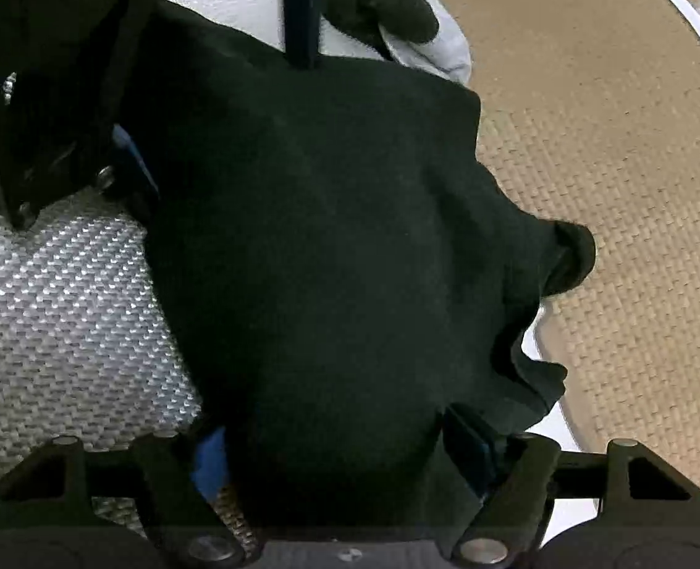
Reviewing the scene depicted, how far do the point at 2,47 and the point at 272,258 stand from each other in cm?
9.9

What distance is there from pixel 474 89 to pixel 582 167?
0.172 meters

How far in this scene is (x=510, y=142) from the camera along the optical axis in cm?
50.4

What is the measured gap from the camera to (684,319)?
1.277ft

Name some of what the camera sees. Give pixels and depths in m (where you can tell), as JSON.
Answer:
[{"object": "dark green garment", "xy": [334, 239]}, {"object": "white woven cushion", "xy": [6, 301]}, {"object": "tan woven mat", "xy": [623, 147], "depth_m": 0.445}, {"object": "pale grey-blue cloth", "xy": [439, 42], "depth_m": 0.447}]

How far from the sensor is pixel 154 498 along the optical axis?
66 millimetres

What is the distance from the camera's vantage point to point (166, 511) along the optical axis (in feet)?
0.203

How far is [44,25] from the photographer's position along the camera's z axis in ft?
0.223

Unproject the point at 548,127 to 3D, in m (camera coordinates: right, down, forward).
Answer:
(0.236, -0.189, 0.486)

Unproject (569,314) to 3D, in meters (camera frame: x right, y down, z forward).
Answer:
(0.232, 0.030, 0.442)

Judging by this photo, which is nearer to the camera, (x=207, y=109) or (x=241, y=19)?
(x=207, y=109)

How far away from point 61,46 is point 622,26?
0.634m

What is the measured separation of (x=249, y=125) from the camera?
0.150 m

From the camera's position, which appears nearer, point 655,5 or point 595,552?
point 595,552

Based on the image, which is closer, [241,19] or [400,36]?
[241,19]

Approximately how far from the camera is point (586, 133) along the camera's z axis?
0.466m

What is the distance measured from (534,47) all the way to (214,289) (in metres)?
0.561

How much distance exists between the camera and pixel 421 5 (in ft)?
1.314
